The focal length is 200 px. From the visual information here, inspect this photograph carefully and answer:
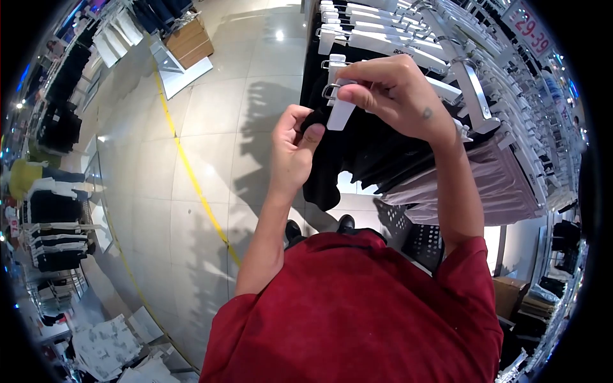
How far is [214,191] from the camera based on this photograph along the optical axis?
1.52 meters

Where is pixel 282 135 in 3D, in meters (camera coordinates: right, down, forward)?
(-0.016, -0.072, 0.227)

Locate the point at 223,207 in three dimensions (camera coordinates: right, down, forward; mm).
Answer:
(-586, 100, 1528)

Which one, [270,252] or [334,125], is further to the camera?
[270,252]

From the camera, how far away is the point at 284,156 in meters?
0.24

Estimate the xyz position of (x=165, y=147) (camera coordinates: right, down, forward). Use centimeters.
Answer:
(-127.9, -47.7, 157.4)

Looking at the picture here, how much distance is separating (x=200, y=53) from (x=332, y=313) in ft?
8.03

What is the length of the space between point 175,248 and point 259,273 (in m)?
1.61

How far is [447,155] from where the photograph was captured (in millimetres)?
157

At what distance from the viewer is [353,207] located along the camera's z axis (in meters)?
1.45

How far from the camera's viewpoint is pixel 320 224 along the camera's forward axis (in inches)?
56.95

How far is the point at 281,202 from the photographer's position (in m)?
0.27

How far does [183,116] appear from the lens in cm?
158.7

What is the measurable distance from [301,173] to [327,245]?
0.955ft

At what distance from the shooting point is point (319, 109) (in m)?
0.19

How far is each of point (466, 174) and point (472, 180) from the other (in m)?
0.04

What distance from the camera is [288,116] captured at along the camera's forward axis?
0.718ft

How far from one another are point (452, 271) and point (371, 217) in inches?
50.63

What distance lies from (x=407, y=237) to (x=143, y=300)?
2.78 m
